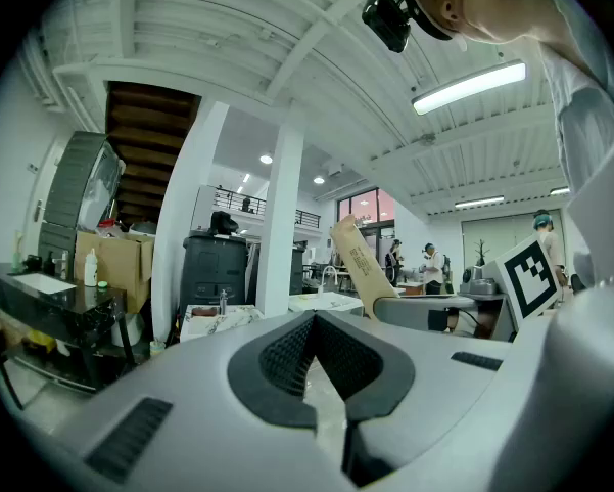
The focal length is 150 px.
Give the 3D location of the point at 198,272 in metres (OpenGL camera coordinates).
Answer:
(-0.905, -0.231, -1.144)

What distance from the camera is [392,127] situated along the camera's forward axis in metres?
1.55

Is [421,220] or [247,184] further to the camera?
[247,184]

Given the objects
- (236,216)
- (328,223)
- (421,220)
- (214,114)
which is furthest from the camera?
(328,223)

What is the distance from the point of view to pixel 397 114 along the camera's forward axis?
4.335 feet

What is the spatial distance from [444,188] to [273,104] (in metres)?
3.95

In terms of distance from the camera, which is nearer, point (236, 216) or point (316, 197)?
point (236, 216)

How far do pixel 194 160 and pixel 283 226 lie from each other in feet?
3.58

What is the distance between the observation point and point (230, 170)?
19.365 feet

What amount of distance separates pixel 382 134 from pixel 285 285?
2.32m

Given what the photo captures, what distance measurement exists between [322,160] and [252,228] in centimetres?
411.6

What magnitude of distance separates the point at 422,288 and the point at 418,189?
2333 millimetres

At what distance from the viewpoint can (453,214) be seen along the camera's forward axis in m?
4.00

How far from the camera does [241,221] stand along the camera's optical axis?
611.9 cm

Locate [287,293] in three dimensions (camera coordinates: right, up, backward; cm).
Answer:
(-16.5, -40.0, -128.1)

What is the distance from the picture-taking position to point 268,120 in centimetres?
141.8

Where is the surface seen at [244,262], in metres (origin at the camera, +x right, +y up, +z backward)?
(-0.604, -0.162, -1.444)

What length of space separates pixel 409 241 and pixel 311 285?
470.9 centimetres

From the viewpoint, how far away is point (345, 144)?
1903 mm

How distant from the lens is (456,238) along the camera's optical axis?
390.7 cm

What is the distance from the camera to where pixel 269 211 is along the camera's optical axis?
4.341 feet

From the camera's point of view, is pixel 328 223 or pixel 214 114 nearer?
pixel 214 114

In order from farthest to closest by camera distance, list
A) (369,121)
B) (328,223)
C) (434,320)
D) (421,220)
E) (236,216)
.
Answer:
1. (328,223)
2. (236,216)
3. (421,220)
4. (369,121)
5. (434,320)
